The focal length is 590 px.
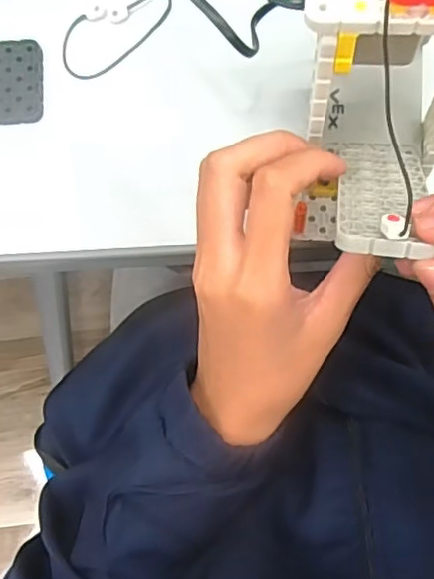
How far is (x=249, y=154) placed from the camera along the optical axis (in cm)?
25.3

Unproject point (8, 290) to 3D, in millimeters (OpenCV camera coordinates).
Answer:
(-343, 6, 1013)

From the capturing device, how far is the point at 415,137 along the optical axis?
0.30m

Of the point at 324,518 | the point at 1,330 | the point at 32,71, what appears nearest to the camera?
the point at 324,518

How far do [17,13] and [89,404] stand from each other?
0.27m

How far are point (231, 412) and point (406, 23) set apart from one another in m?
0.17

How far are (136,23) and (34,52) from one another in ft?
0.21

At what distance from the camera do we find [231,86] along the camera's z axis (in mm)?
368

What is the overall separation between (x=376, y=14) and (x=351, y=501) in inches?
8.96

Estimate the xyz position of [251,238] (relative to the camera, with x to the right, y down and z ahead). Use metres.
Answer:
(0.014, -0.019, 0.244)

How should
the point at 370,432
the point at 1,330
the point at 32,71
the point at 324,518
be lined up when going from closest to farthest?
the point at 324,518 → the point at 370,432 → the point at 32,71 → the point at 1,330

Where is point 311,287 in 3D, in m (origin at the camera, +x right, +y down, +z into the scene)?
(0.044, 0.000, 0.274)

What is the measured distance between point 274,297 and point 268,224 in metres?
0.03

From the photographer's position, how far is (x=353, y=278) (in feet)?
0.87

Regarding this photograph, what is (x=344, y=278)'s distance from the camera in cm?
26.6

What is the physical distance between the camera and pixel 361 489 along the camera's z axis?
311 mm

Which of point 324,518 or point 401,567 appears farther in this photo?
point 324,518

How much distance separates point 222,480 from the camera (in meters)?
0.29

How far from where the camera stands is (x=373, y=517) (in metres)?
0.30

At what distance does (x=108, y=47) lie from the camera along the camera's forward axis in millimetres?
381

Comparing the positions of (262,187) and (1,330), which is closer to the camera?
(262,187)

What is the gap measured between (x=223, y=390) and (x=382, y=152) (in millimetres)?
138

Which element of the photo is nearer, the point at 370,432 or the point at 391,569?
the point at 391,569
